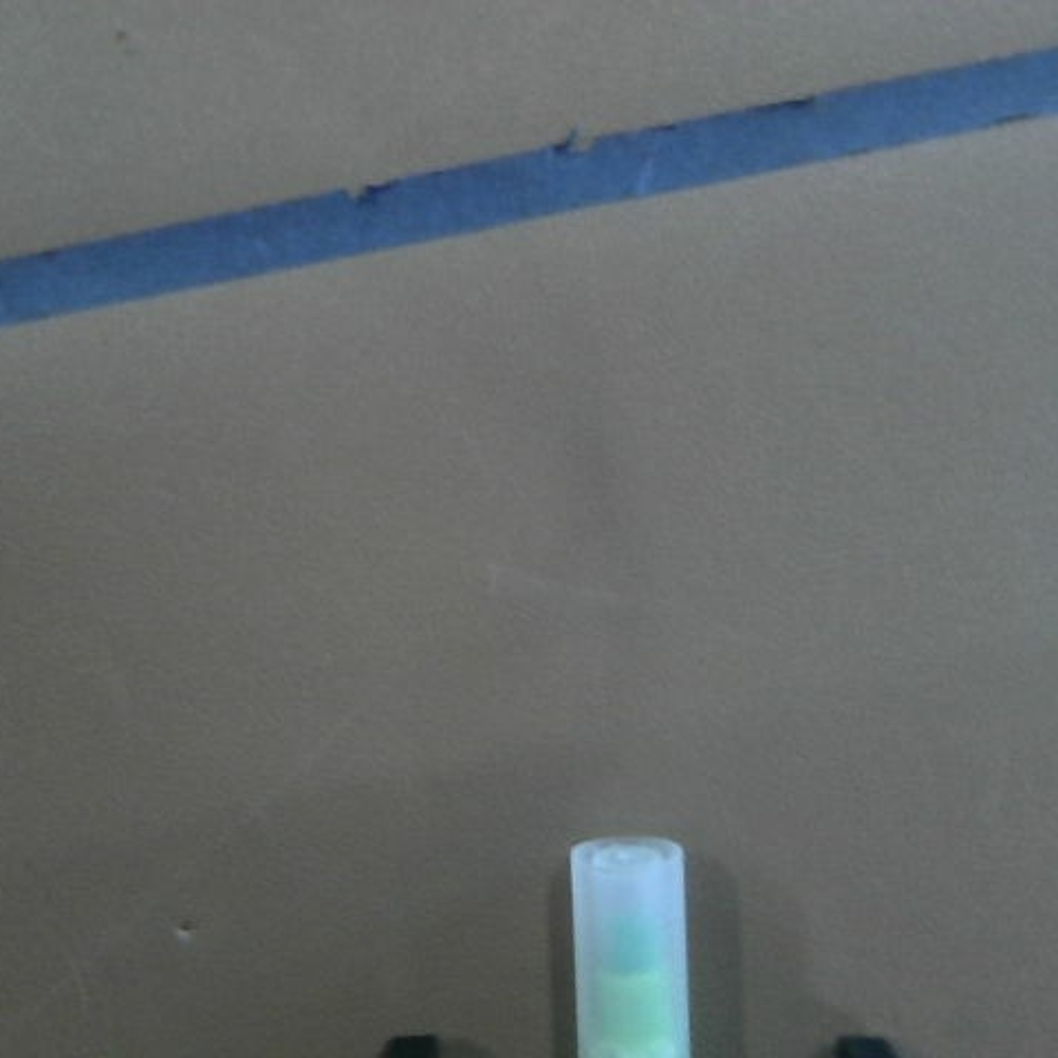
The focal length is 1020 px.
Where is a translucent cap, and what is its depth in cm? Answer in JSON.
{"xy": [627, 880], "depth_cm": 14.5}
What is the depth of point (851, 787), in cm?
15.0
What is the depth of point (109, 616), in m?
0.151
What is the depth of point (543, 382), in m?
0.151
